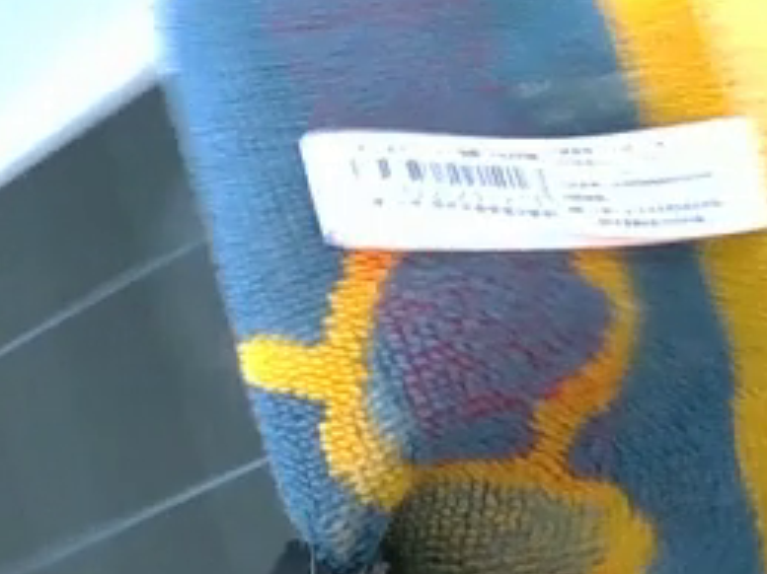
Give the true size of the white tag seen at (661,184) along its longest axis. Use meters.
approx. 0.054 m
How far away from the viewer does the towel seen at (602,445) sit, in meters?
approx. 0.132 m
